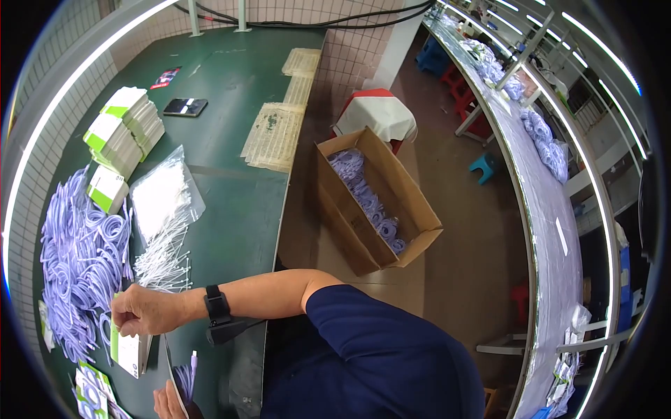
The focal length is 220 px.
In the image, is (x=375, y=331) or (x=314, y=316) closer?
(x=375, y=331)

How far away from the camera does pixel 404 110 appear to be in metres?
1.108

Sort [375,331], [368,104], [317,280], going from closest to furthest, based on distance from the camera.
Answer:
[375,331], [317,280], [368,104]

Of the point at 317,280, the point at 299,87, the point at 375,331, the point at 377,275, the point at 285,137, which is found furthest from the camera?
the point at 377,275

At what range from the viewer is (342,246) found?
109.5 cm

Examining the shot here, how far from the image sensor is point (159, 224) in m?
0.379

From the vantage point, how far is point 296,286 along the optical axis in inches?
13.41

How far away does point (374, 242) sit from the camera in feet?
2.668

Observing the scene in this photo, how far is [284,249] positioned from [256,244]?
87.3 centimetres

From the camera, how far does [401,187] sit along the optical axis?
987mm

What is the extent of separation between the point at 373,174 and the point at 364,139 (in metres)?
0.199

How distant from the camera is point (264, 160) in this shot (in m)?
0.495

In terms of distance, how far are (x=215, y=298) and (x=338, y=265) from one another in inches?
39.66

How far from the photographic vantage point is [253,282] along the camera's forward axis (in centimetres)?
31.7

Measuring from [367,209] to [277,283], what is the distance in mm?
877

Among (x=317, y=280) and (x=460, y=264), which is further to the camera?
(x=460, y=264)

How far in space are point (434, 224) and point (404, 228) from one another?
0.860ft

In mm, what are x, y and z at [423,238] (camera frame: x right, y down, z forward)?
(424, 142, 890)

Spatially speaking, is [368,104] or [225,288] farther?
[368,104]

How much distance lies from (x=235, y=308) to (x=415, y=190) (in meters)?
0.854

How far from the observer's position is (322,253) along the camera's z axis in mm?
1228

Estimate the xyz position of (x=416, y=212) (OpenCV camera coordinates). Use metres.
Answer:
(0.418, 0.026, 0.969)

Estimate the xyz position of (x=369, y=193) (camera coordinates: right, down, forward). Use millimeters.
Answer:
(239, -77, 1239)
